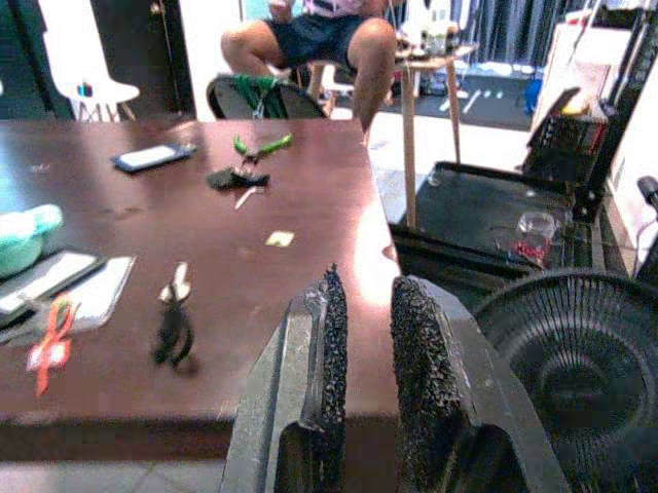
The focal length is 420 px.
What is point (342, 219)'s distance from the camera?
46.8cm

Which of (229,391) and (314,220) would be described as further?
(314,220)

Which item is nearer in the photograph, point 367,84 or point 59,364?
point 59,364

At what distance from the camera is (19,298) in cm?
33.0

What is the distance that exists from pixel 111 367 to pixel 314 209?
0.281 m

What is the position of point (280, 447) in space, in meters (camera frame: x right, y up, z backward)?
(-0.008, -0.032, -0.064)

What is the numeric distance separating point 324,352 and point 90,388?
0.807 ft

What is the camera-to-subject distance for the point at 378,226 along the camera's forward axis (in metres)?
0.449

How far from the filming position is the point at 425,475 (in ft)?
0.246

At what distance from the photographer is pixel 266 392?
7.2cm

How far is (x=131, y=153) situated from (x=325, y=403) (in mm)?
753

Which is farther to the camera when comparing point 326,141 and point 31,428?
point 326,141

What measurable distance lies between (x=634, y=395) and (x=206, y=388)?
0.519 m

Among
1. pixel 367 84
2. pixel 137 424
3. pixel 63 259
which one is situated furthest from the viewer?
pixel 367 84

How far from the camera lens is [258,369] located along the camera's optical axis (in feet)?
0.250

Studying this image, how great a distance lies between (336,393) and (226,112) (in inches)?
51.19

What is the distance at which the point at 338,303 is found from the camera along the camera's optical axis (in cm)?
9.3

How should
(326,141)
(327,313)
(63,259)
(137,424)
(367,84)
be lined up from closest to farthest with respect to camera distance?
(327,313) < (137,424) < (63,259) < (326,141) < (367,84)

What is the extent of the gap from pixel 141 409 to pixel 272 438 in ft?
0.721

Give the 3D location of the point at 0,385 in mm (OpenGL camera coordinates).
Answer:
(-206, -90, -261)

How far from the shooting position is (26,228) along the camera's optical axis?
0.359 meters

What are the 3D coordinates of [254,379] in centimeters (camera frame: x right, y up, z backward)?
(-1.4, -2.5, -7.5)

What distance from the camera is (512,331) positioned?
1.777 feet
